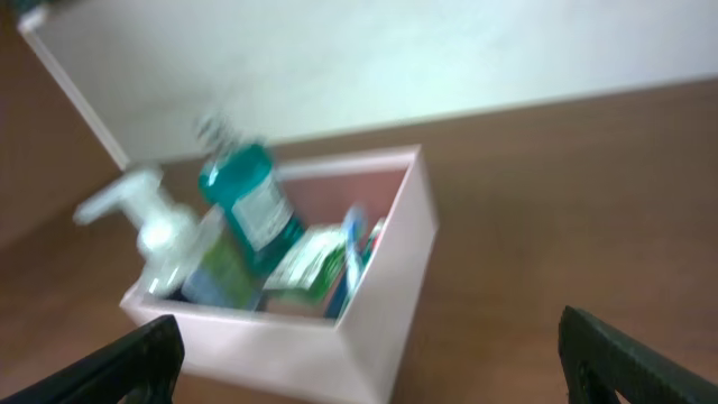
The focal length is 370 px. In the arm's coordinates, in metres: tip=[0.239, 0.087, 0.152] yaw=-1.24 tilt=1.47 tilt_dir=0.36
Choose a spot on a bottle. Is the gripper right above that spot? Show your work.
Bottle: at (238, 181)
Going straight down, the gripper lands: below the image
Gap right in the image ≈ -0.131 m
Gap up in the image ≈ 0.238 m
Image right, in the arm's axes = (cos(yaw), sin(yaw)) = (cos(-1.24), sin(-1.24)) = (0.325, -0.946)
Image up, in the arm's axes = (-sin(yaw), cos(yaw)) = (0.946, 0.325)
Move = gap right × image right + gap up × image up = -0.131 × (0.325, -0.946) + 0.238 × (0.946, 0.325) = (0.183, 0.201) m
Goal = tip + move = (0.239, 0.087) + (0.183, 0.201) = (0.422, 0.288) m
Length of the move = √(0.183² + 0.201²) = 0.272 m
Lined up (within 0.02 m)? 0.272 ≥ 0.02, so no
